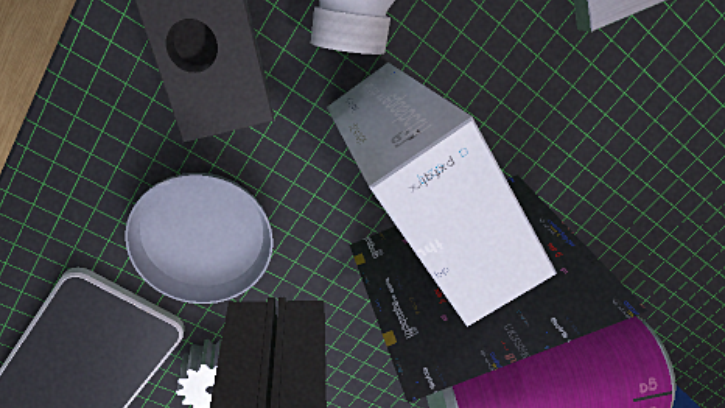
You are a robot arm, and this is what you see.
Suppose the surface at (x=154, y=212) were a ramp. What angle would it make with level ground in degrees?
0
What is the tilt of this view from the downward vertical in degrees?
26
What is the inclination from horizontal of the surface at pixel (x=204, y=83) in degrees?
0
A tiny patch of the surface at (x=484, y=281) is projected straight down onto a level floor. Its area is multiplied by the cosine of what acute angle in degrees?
0
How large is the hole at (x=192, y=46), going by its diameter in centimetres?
2
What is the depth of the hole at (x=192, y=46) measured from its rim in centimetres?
2
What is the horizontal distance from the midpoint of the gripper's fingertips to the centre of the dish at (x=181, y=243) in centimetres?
6
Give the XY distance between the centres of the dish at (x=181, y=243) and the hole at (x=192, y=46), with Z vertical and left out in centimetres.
10
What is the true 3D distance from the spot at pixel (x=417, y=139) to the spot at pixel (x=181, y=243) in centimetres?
15
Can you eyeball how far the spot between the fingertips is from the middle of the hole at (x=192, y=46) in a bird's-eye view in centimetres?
6
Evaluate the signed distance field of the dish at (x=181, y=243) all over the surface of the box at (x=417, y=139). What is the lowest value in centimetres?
5
